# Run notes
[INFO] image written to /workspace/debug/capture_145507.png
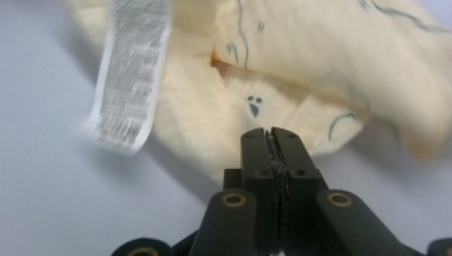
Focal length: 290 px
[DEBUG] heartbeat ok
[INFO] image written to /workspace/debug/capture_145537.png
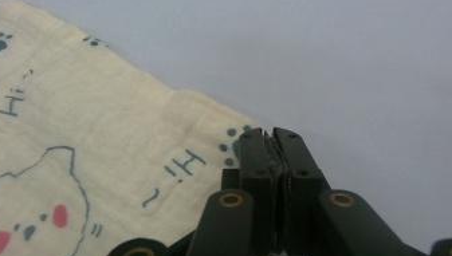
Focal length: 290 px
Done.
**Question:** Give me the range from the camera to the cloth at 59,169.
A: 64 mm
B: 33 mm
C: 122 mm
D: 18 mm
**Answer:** C

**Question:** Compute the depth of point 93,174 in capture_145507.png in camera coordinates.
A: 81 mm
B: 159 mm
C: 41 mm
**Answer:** B

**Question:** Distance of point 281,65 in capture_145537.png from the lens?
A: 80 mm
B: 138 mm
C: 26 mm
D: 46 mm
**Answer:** B

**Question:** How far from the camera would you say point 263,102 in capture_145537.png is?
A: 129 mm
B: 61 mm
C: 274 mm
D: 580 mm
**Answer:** A

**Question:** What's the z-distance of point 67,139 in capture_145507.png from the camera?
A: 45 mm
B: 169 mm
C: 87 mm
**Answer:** B

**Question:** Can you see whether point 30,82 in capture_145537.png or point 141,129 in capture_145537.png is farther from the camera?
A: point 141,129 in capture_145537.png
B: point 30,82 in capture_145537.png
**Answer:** B

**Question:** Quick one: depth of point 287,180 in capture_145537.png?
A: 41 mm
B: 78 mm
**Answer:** B

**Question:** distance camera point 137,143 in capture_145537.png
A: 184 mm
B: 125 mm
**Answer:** B

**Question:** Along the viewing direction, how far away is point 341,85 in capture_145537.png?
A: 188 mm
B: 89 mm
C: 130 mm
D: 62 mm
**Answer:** C

